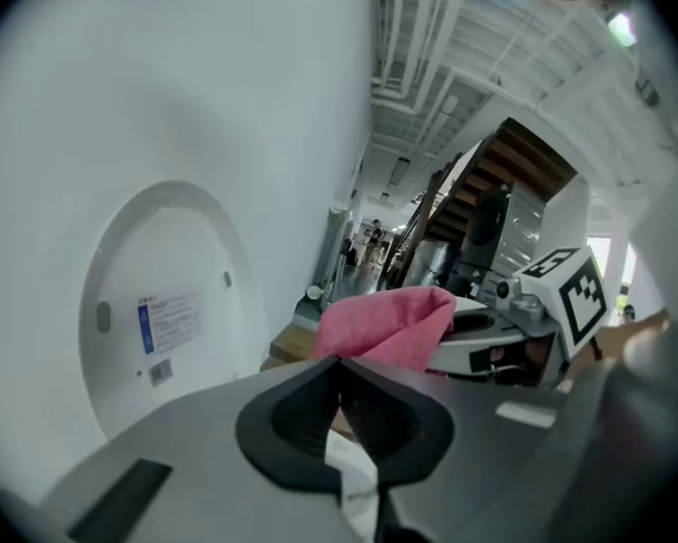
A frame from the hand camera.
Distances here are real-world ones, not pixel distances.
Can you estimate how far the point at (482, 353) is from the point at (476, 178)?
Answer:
As the crow flies, the point at (476, 178) to the point at (482, 353) is 2789 mm.
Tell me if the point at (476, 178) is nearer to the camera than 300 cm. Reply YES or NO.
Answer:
YES
